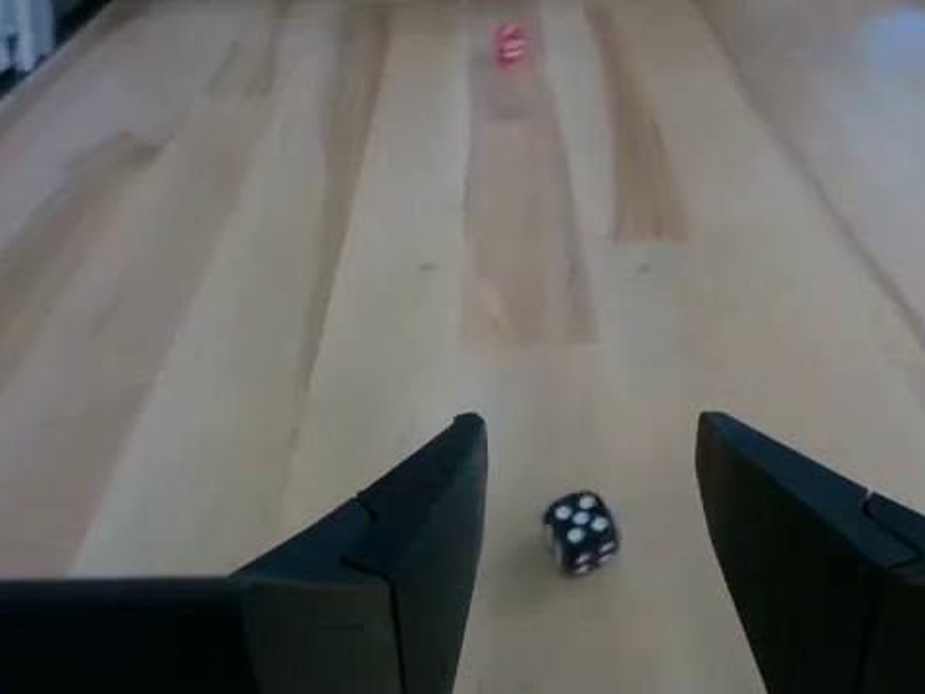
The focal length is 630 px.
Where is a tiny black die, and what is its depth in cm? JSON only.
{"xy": [581, 534], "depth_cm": 14.0}
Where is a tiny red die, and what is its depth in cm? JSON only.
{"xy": [509, 41], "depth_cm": 33.5}
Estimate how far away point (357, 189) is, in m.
0.253
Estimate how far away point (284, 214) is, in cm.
24.1
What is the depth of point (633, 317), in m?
0.203
